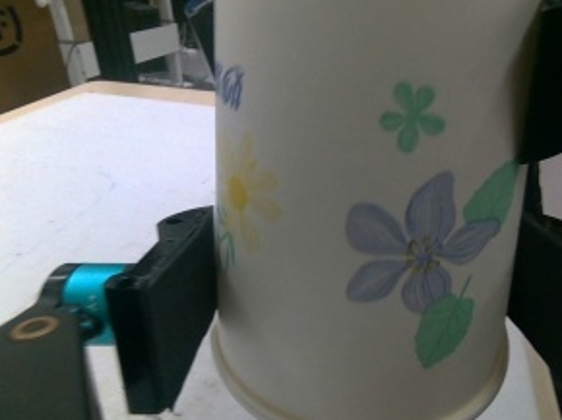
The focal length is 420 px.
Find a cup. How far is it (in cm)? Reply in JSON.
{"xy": [371, 86], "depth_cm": 6.1}
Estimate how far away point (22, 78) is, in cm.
206.7
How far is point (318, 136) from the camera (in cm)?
6.5
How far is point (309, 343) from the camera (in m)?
0.08
